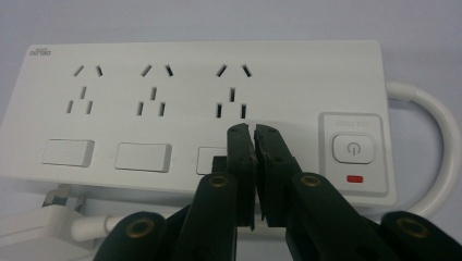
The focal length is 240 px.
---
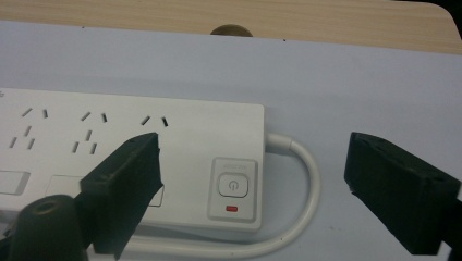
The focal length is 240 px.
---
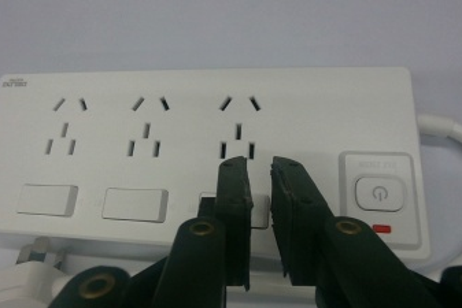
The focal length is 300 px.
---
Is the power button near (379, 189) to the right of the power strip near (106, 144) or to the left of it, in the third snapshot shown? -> right
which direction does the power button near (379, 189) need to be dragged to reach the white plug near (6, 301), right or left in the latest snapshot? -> left
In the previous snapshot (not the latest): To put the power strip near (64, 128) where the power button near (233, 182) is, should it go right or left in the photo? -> right
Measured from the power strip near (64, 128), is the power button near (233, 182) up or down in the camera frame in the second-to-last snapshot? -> down
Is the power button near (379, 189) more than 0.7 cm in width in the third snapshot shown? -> yes
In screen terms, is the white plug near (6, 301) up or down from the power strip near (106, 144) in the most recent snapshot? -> down
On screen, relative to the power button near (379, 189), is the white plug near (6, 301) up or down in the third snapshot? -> down
